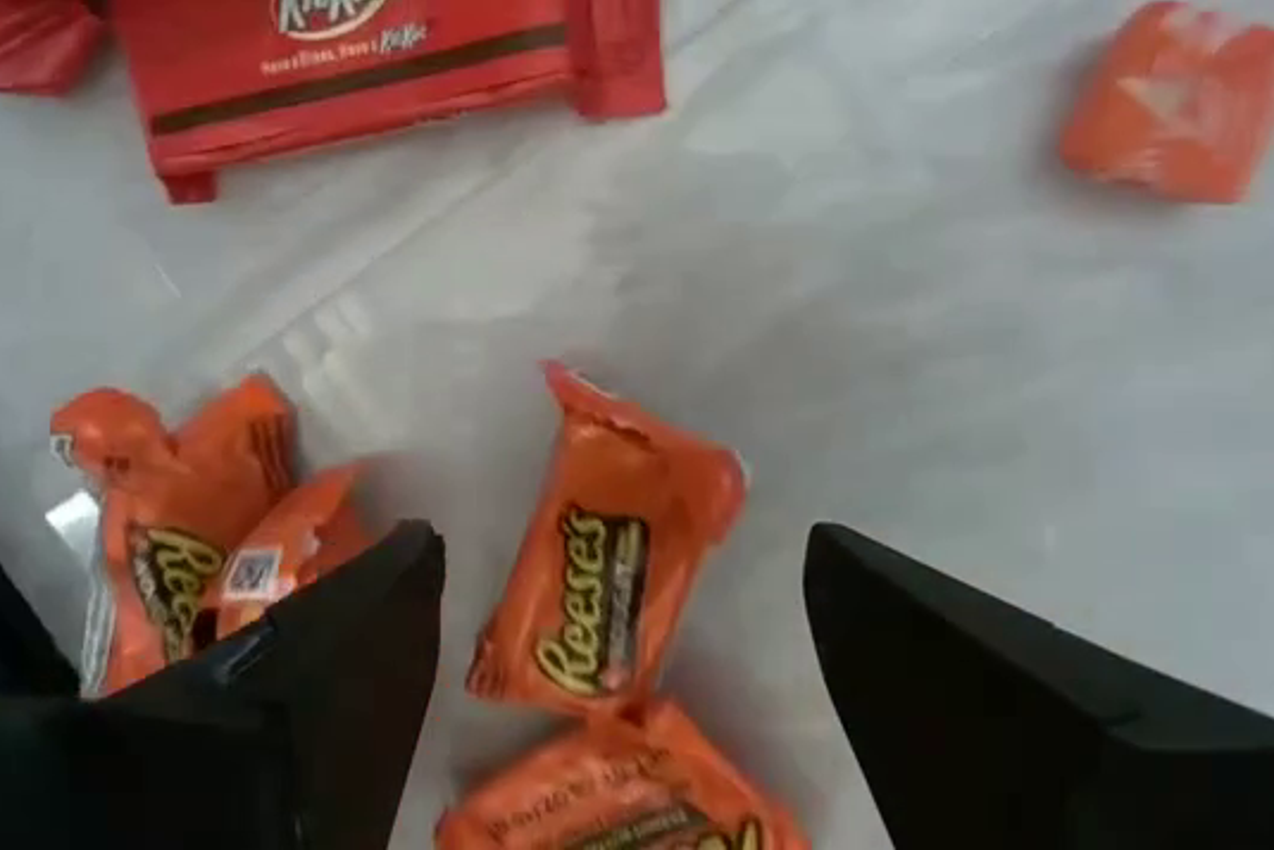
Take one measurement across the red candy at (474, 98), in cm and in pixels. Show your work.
Real size ≈ 8.4 cm
Opposite edges: (136, 98), (663, 98)
Size in pixels = 663 - 136 = 527 px
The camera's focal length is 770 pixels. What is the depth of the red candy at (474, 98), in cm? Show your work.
Depth = focal length · real size / size in pixels = 770 · 8.4 / 527 = 12.3 cm
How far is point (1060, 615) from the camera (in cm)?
12.7
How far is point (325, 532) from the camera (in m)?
0.126
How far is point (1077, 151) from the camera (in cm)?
10.4
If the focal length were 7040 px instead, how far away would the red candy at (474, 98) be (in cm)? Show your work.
Depth = focal length · real size / size in pixels = 7040 · 8.4 / 527 = 112.2 cm
